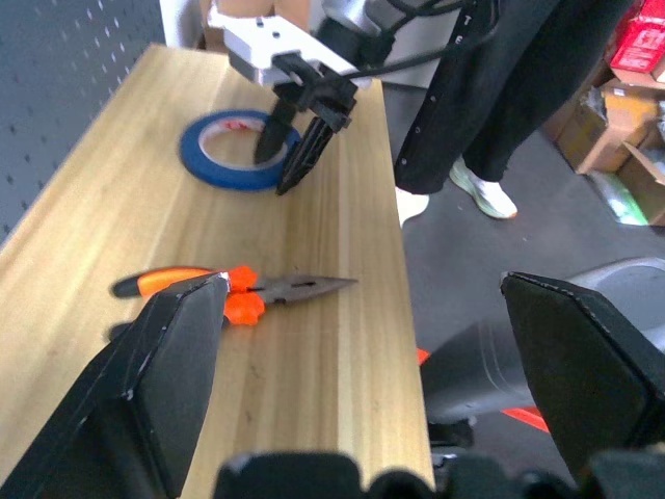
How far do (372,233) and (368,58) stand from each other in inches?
5.53

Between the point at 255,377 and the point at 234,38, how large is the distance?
0.769ft

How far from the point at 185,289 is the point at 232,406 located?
177 millimetres

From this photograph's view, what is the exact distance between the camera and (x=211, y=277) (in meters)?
0.097

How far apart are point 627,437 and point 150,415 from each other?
7.5 cm

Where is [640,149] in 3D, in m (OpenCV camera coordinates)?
(1.189, -0.397, 1.555)

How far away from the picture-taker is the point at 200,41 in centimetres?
108.8

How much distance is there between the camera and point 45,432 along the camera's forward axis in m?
0.057

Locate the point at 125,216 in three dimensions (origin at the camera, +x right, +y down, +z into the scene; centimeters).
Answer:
(-15.9, -2.7, 31.5)

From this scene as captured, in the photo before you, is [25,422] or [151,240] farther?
[151,240]

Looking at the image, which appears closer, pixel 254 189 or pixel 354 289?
pixel 354 289

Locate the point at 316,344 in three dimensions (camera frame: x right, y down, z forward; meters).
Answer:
(-0.010, 0.062, 0.272)

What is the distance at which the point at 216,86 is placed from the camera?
18.23 inches

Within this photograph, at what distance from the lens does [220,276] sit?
0.101 m

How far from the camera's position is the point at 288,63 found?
0.288 metres

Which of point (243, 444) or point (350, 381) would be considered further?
point (350, 381)

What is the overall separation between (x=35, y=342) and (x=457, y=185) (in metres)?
1.438

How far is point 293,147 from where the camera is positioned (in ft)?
1.145

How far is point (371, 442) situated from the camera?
236 mm

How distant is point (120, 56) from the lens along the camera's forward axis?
0.427m

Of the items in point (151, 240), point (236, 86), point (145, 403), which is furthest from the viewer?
point (236, 86)

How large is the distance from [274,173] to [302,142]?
45mm

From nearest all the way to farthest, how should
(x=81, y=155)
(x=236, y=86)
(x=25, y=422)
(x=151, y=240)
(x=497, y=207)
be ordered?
1. (x=25, y=422)
2. (x=151, y=240)
3. (x=81, y=155)
4. (x=236, y=86)
5. (x=497, y=207)
